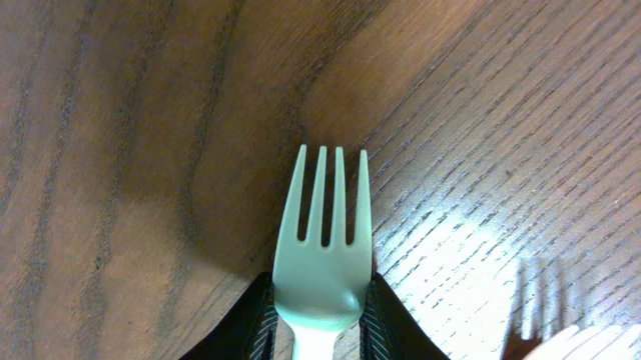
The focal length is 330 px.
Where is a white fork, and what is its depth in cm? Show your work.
Location: (322, 275)
Edges: (276, 252), (371, 252)
Span in the image = 371 - 276 = 95 px
Actual span ≈ 2.4 cm
Depth = focal length · actual span / span in the image = 330 · 2.4 / 95 = 8.3 cm
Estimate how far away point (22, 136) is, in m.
0.09
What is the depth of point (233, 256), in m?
0.10
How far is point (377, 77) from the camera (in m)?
0.08
